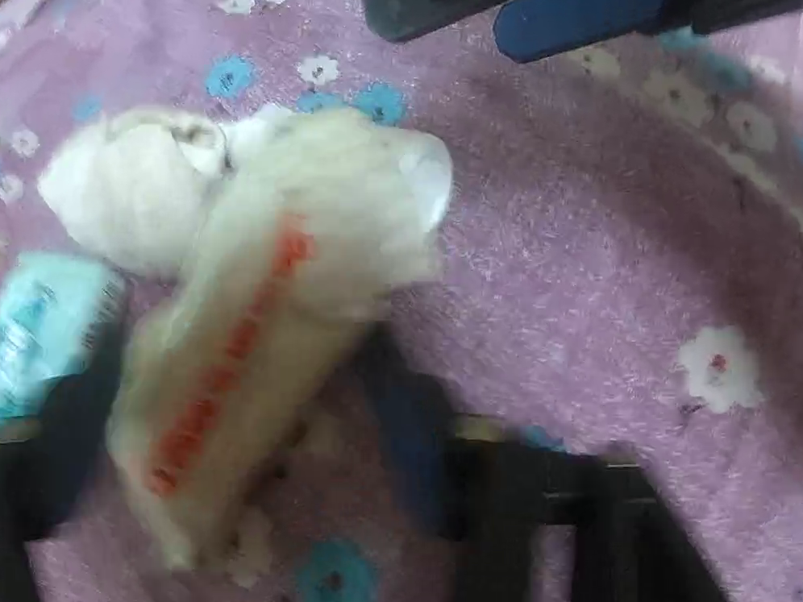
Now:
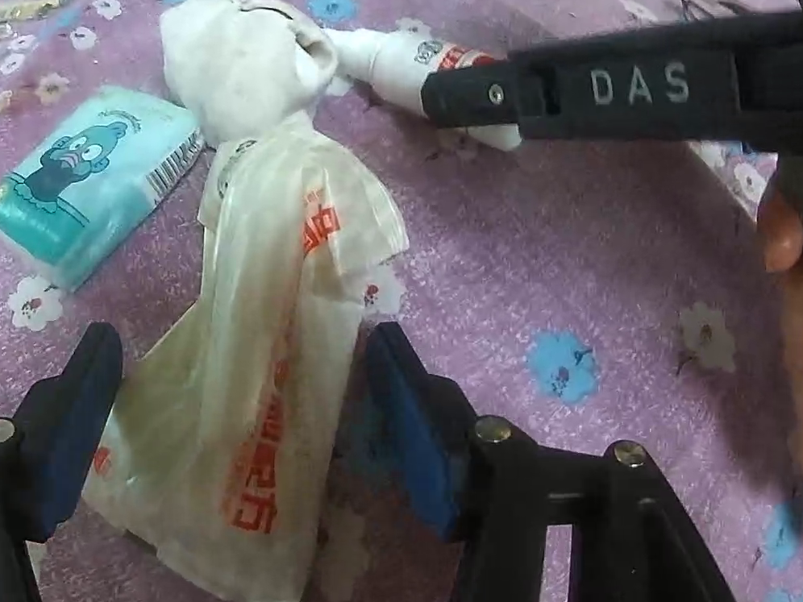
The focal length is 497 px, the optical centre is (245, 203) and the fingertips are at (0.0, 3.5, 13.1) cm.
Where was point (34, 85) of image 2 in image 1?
out of view
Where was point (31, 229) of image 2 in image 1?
out of view
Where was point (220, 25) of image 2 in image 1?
[100, 166]
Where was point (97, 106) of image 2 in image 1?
[20, 282]
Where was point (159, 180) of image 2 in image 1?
[91, 339]
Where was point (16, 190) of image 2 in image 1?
out of view
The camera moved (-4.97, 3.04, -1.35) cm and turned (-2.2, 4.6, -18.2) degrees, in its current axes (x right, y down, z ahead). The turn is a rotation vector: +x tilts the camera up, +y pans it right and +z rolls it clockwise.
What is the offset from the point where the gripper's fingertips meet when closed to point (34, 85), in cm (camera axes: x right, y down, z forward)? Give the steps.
Match in image 1: out of view, so can't triangulate
Estimated depth ≈ 23.2 cm
Right of the camera ≈ -10.8 cm
Down from the camera ≈ -6.0 cm
From the fingertips = (right, down, depth) - fingertips = (-10.8, -6.0, 23.2) - (0.0, 3.5, 13.1) = (-10.8, -9.5, 10.1) cm
Between the fingers? no
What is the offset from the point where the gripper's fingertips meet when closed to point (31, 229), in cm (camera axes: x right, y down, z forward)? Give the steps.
Match in image 1: out of view, so can't triangulate
Estimated depth ≈ 14.9 cm
Right of the camera ≈ -6.9 cm
Down from the camera ≈ 0.8 cm
From the fingertips = (right, down, depth) - fingertips = (-6.9, 0.8, 14.9) - (0.0, 3.5, 13.1) = (-6.9, -2.7, 1.8) cm
Between the fingers? no
